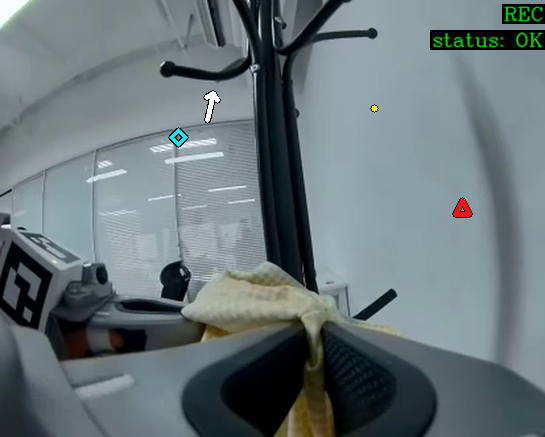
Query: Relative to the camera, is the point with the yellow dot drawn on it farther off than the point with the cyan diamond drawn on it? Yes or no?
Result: no
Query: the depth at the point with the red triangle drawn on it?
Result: Estimated at 0.33 metres.
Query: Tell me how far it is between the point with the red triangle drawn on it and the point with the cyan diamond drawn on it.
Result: Roughly 2.48 metres in a straight line.
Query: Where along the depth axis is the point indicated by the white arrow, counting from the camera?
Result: 2.15 metres or so.
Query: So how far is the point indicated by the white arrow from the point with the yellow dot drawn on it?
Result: Best guess: 2.12 metres.
